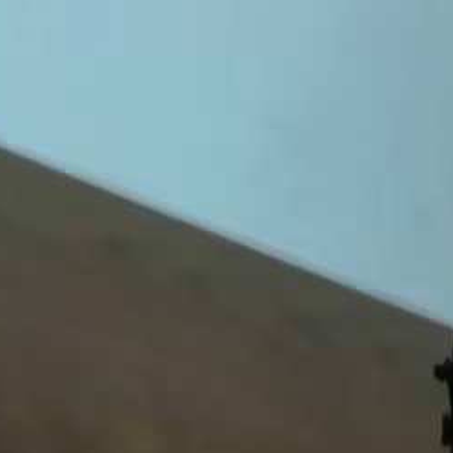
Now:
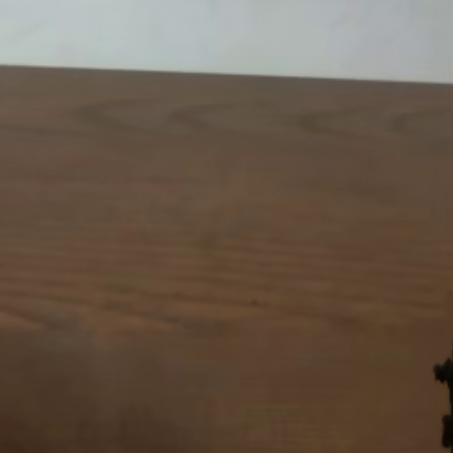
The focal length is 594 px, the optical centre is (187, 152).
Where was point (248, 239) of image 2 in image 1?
[208, 441]
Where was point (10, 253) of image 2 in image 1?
out of view
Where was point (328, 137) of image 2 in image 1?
[313, 349]
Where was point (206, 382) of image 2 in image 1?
out of view
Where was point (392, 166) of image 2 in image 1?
[362, 403]
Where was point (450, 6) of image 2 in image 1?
out of view
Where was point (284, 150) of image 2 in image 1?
[270, 350]
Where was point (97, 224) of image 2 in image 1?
[80, 376]
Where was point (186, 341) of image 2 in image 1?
out of view
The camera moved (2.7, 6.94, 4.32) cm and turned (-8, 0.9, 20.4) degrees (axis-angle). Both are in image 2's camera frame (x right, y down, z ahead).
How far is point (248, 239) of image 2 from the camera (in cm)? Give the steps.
Match in image 1: (208, 441)
Lens distortion: small
With the camera's turn undone = (208, 441) rotated by (8, -0.9, -20.4) degrees = (278, 324)
Shift in y = 324 - 239 = 85 px
Pixels from centre = 324 - 152 = 172 px
Depth = (focal length * move down - pixels from centre * move ahead) / shift = (594 * 6.94 - 172 * 4.32) / 85 = (4122.36 - 743.04) / 85 = 3379.32 / 85 = 39.8 cm
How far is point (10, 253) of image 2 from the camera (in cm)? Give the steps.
Match in image 1: out of view, so can't triangulate
Depth by eye ~ 36.0 cm
